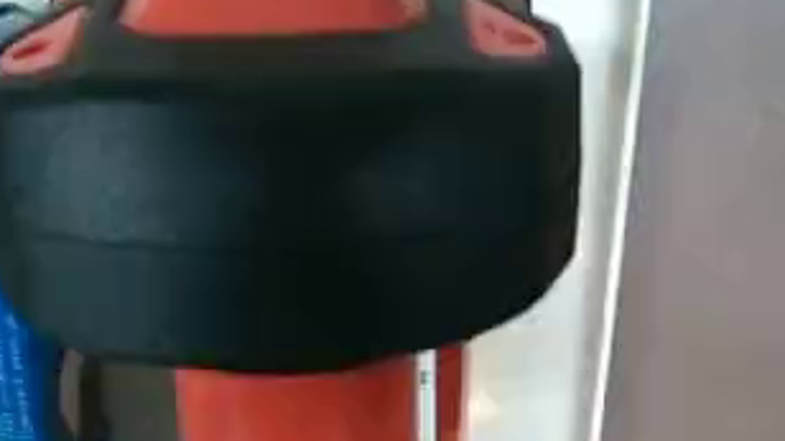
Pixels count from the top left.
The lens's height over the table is 0.289 m.
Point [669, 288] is 0.000 m above the table.
